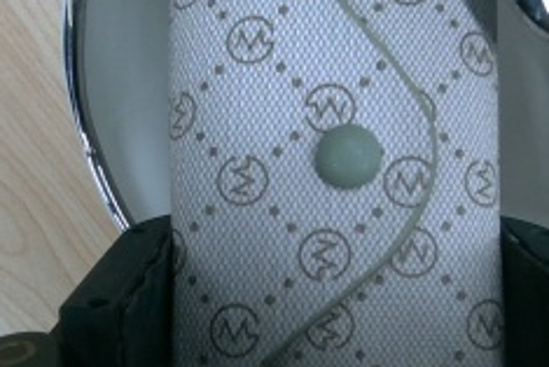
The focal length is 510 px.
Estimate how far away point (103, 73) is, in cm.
11.5
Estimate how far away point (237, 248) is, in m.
0.080
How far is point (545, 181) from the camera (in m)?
0.121
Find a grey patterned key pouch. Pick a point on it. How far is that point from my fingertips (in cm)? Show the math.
Where the fingertips would meet: pixel (329, 246), depth ≈ 11.2 cm
Grey patterned key pouch: pixel (332, 61), depth ≈ 8.1 cm
Forward = object depth − fingertip depth = 8.1 − 11.2 = -3.1 cm
Right of the fingertips ≈ -0.2 cm
Down from the fingertips ≈ -3.1 cm
Total distance = √(forward² + right² + down²) = √((-3.1)² + (-0.2)² + (-3.1)²) = 4.4 cm
